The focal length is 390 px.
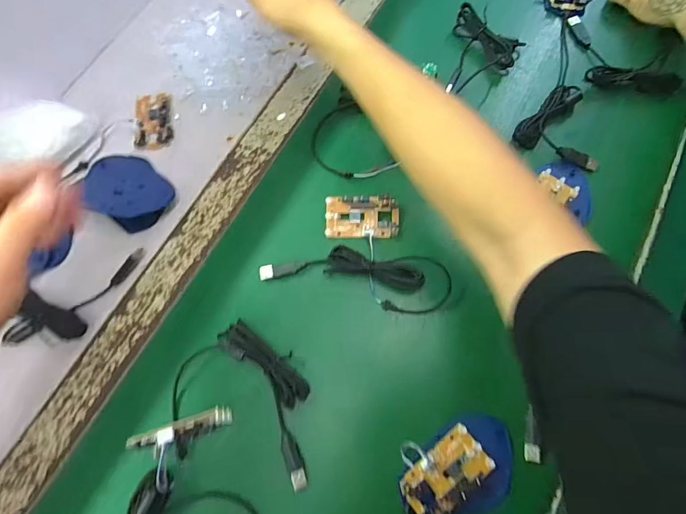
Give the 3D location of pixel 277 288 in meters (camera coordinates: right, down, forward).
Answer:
(-0.068, 0.033, 0.413)

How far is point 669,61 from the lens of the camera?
0.466 meters

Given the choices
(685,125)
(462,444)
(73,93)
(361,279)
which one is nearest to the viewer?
(462,444)

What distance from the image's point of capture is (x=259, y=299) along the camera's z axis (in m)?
0.411

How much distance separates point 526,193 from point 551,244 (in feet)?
0.117

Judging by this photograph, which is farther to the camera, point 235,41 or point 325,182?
point 235,41

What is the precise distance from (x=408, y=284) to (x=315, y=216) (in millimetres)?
125

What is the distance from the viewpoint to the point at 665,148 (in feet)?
1.471

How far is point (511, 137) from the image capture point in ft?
1.439

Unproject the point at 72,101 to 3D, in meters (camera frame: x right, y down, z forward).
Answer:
(-0.333, -0.192, 0.496)

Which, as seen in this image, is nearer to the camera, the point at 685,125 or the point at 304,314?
the point at 304,314

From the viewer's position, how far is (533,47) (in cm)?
49.7

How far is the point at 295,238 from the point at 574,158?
329mm

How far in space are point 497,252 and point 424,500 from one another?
234 mm

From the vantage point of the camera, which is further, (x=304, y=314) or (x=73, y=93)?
(x=73, y=93)

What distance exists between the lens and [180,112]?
48.7cm

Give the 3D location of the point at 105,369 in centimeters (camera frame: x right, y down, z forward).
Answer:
(-23.3, 11.1, 39.6)

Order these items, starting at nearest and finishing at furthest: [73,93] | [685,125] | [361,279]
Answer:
1. [361,279]
2. [685,125]
3. [73,93]

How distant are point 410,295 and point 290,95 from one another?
289 mm

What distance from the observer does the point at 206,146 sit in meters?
0.471

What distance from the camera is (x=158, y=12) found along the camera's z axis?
1.783 feet

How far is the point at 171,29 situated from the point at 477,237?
50.3 centimetres

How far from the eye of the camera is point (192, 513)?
362 millimetres
